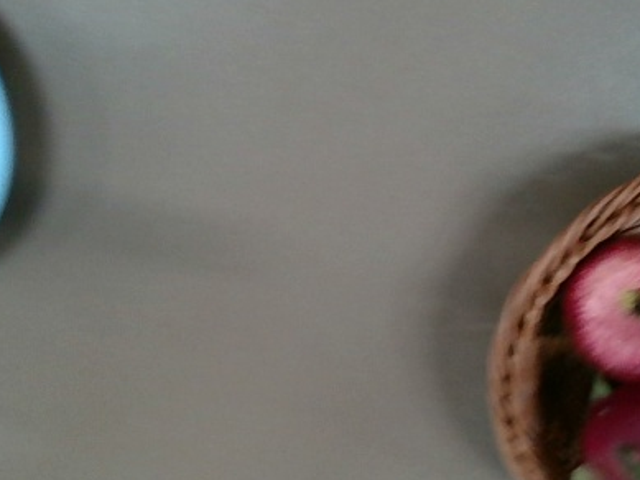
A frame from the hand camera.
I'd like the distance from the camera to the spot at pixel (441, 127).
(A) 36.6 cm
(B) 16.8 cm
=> (A)
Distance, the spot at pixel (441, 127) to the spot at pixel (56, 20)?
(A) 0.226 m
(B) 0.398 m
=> (A)
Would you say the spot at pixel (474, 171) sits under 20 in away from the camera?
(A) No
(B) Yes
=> (B)
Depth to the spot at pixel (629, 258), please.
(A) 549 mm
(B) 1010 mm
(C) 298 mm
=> (C)
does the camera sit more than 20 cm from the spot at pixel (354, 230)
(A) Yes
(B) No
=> (A)
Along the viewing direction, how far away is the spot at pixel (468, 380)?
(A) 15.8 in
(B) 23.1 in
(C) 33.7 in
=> (A)
